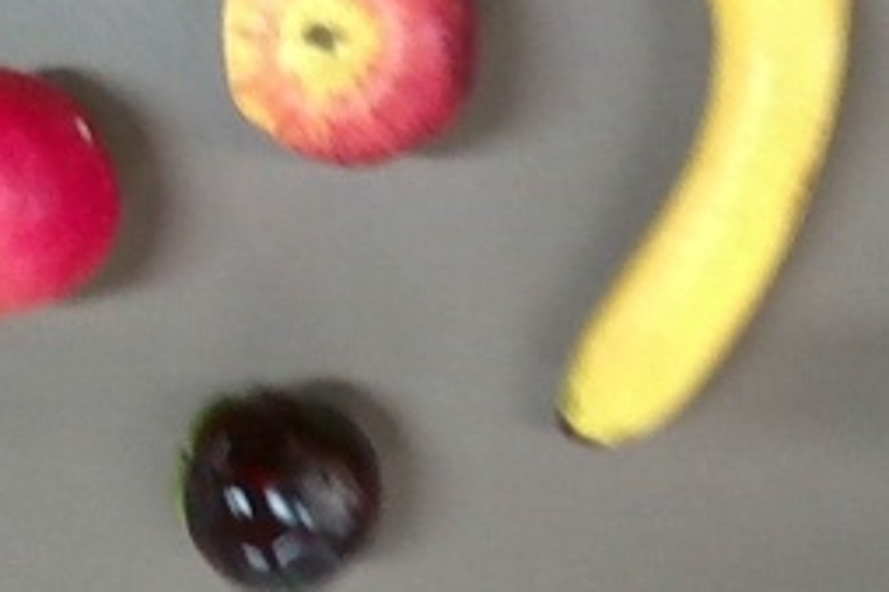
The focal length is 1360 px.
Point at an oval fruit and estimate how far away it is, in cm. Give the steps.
Position in the image: (281, 471)
Opposite edges: (281, 390), (281, 590)
Size in pixels = 590 − 390 = 200 px
Real size ≈ 5.8 cm
Depth = focal length × real size / size in pixels = 1360 × 5.8 / 200 = 39.4 cm
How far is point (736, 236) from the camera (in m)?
0.373
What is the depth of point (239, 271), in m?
0.434
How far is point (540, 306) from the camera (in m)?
0.424
